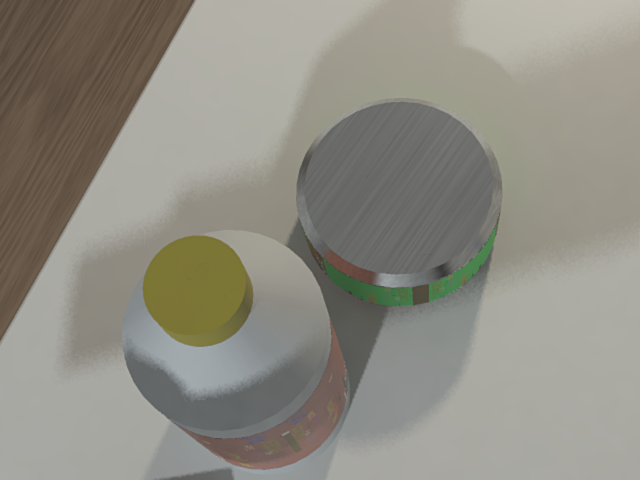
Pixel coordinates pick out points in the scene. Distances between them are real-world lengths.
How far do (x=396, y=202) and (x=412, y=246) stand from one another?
0.02 metres

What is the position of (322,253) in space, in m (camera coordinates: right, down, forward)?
(0.001, 0.005, 0.412)

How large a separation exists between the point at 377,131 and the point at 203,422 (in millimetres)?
160

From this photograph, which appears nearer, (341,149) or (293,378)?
(293,378)

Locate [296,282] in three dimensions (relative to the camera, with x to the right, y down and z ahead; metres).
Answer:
(-0.008, 0.014, 0.325)

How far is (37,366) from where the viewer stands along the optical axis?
0.44m

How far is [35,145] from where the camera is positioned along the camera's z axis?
1.43 metres

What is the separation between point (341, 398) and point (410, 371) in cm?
4.4

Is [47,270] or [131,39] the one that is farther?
[131,39]

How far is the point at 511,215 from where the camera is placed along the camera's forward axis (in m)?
0.44

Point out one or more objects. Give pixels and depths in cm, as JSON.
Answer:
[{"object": "bottle", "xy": [238, 350], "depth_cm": 30.4}]

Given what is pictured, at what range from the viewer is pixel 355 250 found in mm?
408

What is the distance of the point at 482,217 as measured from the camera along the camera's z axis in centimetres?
40.7

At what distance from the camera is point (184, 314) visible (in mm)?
287

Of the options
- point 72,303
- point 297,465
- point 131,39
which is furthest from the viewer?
point 131,39

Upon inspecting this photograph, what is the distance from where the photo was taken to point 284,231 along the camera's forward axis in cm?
45.2

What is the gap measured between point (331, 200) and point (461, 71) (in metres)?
0.10

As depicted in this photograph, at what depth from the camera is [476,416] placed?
415 mm
